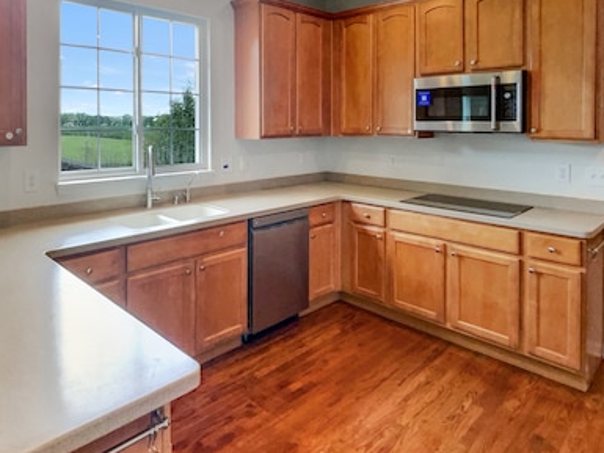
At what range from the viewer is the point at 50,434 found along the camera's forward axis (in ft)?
2.60

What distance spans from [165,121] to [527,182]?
2.50 metres

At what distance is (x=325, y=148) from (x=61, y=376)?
13.3 ft

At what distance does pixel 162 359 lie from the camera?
1.10 meters

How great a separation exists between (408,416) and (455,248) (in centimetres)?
121

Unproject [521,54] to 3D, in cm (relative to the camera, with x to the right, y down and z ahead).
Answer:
(130, -103, 334)

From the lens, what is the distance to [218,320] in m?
3.15

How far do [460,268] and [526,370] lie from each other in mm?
713

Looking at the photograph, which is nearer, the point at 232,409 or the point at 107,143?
the point at 232,409

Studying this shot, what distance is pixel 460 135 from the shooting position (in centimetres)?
401

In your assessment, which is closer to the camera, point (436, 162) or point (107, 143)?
point (107, 143)

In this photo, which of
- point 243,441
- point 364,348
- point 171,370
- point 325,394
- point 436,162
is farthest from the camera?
point 436,162

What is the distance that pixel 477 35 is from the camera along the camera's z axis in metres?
3.52

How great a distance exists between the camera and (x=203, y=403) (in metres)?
2.67

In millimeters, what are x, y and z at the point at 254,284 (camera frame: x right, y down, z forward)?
(-319, 386, 3356)

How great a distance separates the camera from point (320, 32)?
4214 millimetres

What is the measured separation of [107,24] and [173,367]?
273 cm

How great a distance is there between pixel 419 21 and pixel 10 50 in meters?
2.71

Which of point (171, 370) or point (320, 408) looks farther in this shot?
point (320, 408)

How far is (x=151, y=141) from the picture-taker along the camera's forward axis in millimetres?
3414

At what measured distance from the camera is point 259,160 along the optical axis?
4.17 m

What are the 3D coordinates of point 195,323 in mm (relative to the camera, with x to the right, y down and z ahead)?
(-642, 582, 2991)

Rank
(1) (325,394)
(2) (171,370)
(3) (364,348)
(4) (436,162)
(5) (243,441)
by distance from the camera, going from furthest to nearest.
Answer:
(4) (436,162)
(3) (364,348)
(1) (325,394)
(5) (243,441)
(2) (171,370)
